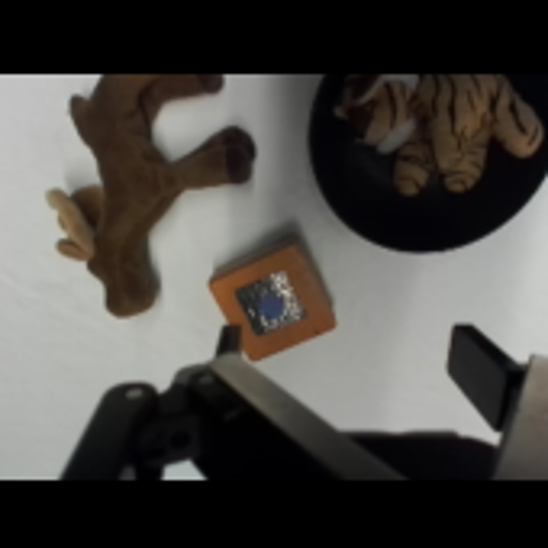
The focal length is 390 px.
<question>Point to the block, then give the depth in cm.</question>
<answer>x=275, y=301, 35.5 cm</answer>
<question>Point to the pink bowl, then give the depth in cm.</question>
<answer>Not visible</answer>
<question>Kindly provide the distance between point x=404, y=278 and point x=201, y=204. (Unit: cm)</question>
<answer>20.9</answer>
